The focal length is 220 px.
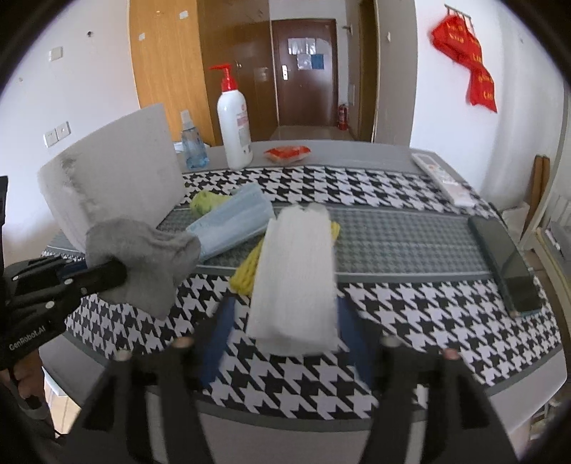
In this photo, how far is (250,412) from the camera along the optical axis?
11.2cm

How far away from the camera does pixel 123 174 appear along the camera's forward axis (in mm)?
193

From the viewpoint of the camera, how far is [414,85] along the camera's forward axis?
83.6cm

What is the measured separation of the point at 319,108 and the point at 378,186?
11.828 feet

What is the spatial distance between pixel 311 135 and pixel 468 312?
3.29 meters

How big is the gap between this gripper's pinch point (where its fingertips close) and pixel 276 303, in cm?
0.8

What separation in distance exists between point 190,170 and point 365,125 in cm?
258.4

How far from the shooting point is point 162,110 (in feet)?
0.73

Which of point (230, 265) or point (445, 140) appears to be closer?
point (230, 265)

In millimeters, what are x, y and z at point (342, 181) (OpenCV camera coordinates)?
(88, -95, 322)

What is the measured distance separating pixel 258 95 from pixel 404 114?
5.981 feet

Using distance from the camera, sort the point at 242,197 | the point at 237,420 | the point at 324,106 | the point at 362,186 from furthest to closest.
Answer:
the point at 324,106
the point at 362,186
the point at 242,197
the point at 237,420

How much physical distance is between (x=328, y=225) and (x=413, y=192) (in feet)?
0.71

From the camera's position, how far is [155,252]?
0.14 metres

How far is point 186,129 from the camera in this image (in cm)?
35.5

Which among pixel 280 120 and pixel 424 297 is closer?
pixel 424 297

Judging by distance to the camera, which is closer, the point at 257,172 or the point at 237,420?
the point at 237,420

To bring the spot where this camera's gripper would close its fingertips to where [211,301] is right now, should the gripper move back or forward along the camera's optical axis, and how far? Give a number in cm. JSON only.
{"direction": "forward", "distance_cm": 5.1}

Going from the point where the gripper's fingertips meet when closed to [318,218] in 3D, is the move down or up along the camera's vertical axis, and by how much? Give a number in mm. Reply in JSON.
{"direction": "up", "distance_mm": 56}

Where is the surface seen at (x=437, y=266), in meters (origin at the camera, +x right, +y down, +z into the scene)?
(0.158, 0.025, 0.188)

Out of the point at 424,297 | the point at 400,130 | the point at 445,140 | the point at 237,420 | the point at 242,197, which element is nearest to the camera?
the point at 237,420

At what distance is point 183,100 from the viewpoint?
1120 mm

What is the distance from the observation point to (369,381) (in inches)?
2.46

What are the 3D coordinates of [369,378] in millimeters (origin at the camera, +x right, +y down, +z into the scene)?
(30, 48, 63)

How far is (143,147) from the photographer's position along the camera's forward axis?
0.21 metres

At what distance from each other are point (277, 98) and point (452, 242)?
380.4cm

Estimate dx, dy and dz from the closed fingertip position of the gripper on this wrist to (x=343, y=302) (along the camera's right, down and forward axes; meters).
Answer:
(0.027, -0.007, -0.026)
